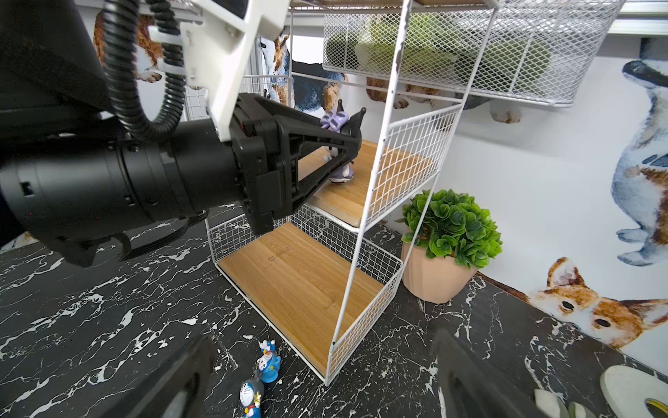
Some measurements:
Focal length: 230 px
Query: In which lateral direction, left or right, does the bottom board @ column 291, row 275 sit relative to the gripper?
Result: To line up with the bottom board @ column 291, row 275, the gripper must shift left.
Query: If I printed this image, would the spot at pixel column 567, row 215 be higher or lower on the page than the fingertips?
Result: In the image, the spot at pixel column 567, row 215 appears higher than the fingertips.
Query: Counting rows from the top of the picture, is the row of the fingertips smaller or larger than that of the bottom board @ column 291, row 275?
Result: The row number is larger for the fingertips.
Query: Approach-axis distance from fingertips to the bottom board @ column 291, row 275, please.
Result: The approach-axis offset between the TCP and the bottom board @ column 291, row 275 is 292mm.
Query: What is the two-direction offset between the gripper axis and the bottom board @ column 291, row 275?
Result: To center the bottom board @ column 291, row 275 on the tool axis, the gripper moves 68mm left and 217mm down.
